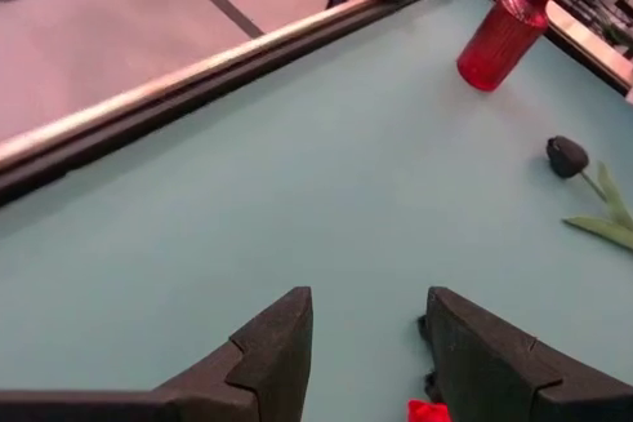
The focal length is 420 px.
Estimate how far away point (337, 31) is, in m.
0.437
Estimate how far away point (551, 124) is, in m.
0.490
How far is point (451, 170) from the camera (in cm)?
40.1
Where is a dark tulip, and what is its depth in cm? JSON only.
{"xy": [567, 154], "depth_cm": 43.4}
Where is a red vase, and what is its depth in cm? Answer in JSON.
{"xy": [516, 23], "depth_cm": 42.1}
